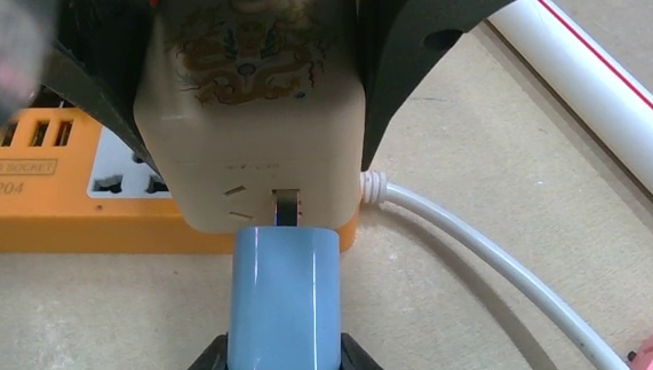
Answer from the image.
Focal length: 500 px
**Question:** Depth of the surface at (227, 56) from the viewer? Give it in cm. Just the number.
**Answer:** 10

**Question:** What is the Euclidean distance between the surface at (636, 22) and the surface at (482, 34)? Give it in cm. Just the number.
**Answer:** 7

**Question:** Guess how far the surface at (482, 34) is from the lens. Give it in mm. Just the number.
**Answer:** 232

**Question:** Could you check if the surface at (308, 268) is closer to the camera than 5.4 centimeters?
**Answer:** no

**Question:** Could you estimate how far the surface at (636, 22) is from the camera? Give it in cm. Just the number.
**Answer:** 24

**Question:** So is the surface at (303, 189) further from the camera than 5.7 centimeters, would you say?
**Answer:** yes

